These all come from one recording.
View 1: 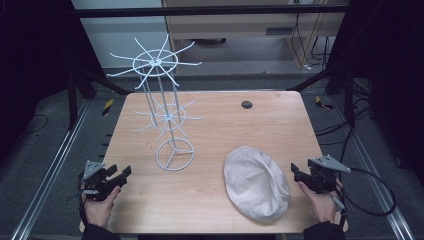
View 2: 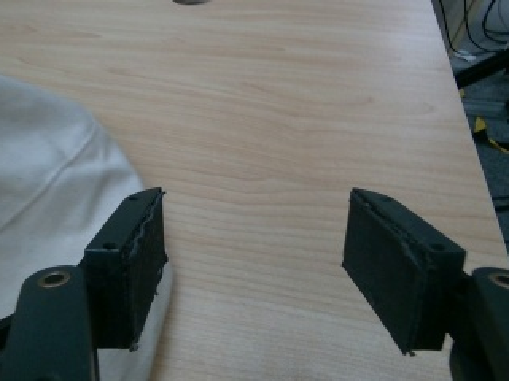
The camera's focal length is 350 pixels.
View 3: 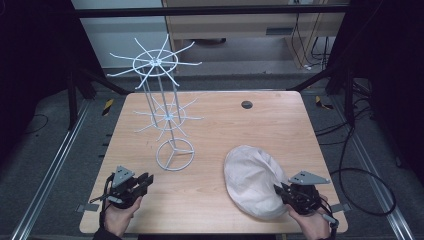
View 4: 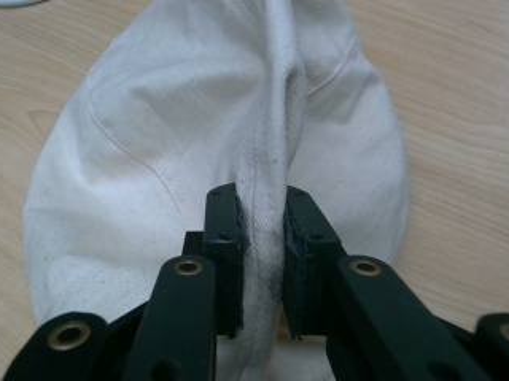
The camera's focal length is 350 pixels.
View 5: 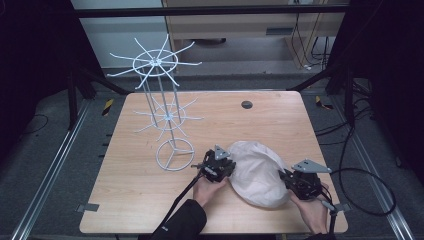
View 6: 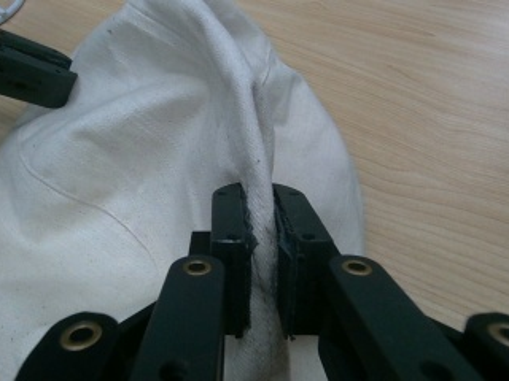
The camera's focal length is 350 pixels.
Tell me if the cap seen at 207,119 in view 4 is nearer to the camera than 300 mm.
yep

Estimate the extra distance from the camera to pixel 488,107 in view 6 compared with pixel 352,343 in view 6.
196 mm

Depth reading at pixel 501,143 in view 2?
1186 mm

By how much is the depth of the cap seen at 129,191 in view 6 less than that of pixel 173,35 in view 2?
151 mm

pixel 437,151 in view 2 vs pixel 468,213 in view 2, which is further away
pixel 437,151 in view 2

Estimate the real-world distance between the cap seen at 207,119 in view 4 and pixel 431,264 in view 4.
131 mm

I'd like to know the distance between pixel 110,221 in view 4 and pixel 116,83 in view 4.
69 mm

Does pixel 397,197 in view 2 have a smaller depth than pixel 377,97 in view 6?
yep

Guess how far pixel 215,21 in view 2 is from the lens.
340 mm

